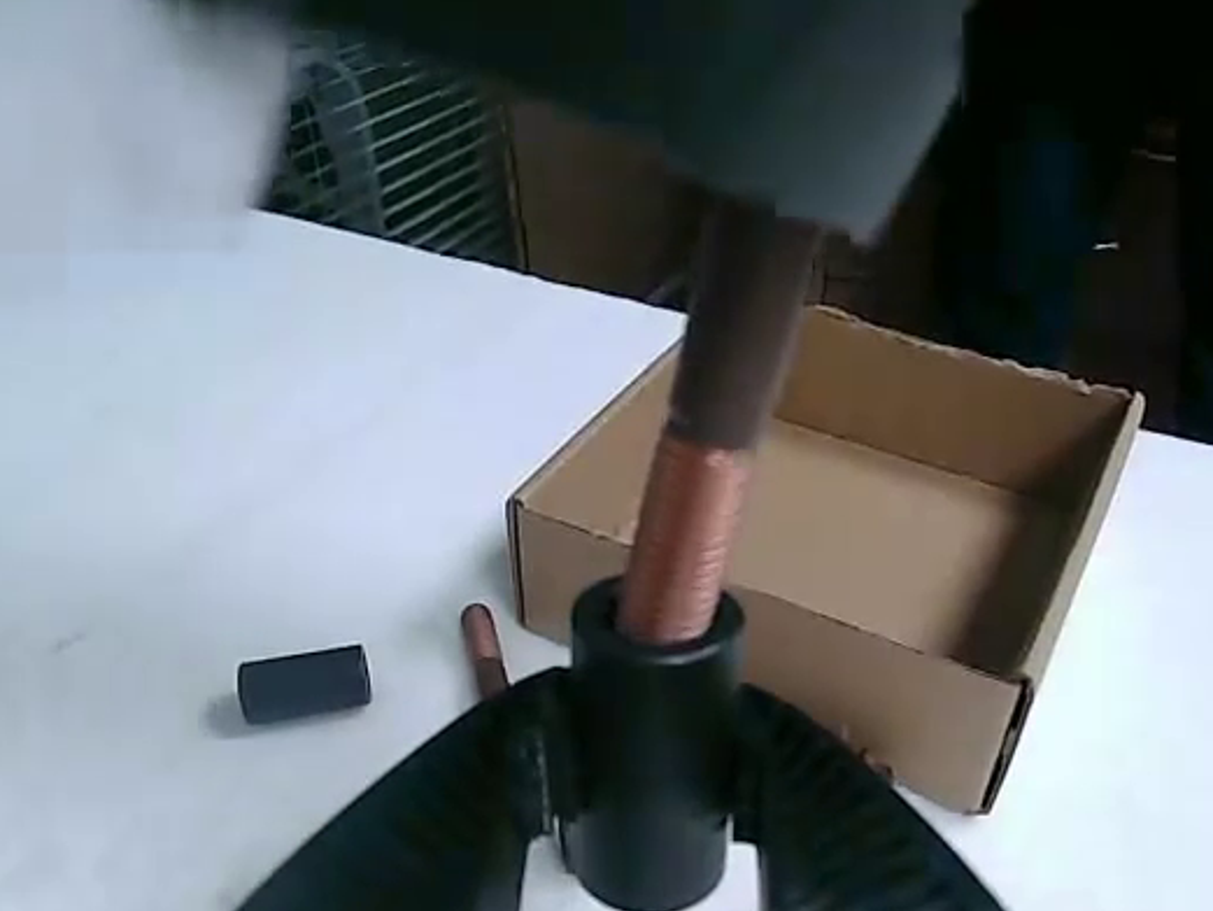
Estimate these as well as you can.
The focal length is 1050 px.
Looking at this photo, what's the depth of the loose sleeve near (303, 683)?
~29.5 centimetres

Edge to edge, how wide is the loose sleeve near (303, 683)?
~1.9 centimetres

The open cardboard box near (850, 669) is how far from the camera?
~27.1 centimetres

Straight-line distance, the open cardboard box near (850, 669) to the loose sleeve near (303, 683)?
~15.2 centimetres

